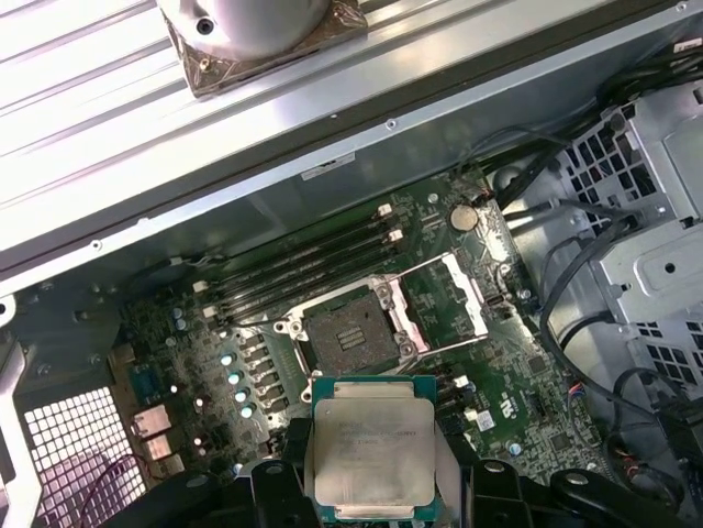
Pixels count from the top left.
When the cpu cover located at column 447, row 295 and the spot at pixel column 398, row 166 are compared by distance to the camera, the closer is the spot at pixel column 398, row 166.
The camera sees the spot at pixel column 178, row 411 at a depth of 31.5 cm.
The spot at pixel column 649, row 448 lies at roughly 31.6 cm from the camera.
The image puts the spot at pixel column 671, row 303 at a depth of 24.6 cm.
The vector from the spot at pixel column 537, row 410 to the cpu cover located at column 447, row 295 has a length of 10.7 cm.
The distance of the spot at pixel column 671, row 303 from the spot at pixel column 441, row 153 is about 16.3 cm.
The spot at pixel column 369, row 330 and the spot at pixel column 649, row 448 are 22.2 cm apart.
